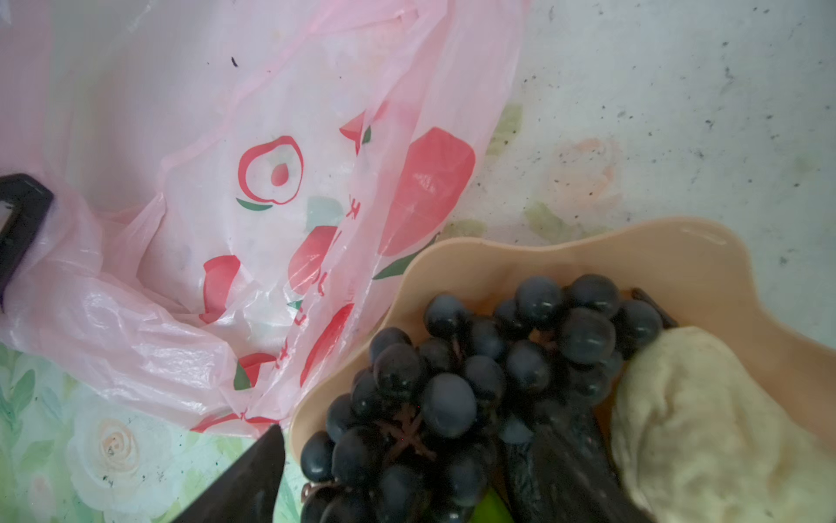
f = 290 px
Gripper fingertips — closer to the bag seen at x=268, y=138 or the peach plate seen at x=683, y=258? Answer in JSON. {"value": "peach plate"}
